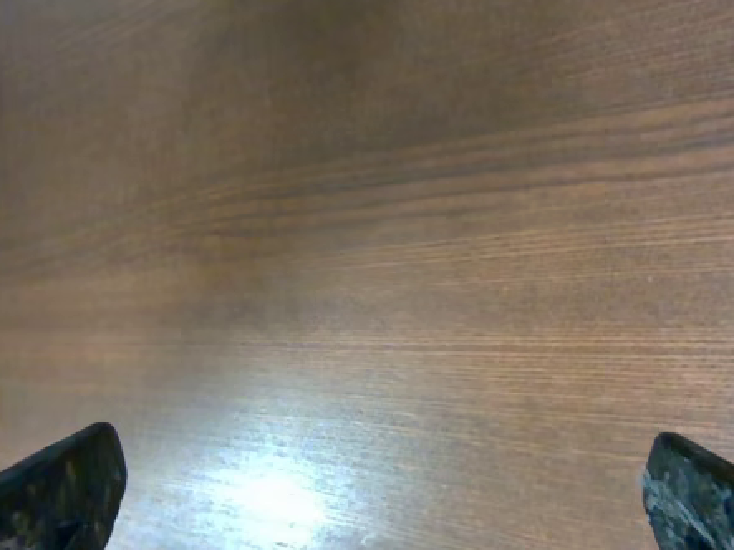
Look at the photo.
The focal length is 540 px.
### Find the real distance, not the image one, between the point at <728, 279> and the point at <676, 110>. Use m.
0.071

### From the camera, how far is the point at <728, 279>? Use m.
0.204

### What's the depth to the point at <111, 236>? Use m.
0.435

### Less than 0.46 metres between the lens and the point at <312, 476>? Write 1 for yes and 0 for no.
1

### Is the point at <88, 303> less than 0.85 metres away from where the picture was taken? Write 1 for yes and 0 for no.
1

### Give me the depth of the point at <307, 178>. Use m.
0.320

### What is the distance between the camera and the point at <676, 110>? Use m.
0.212

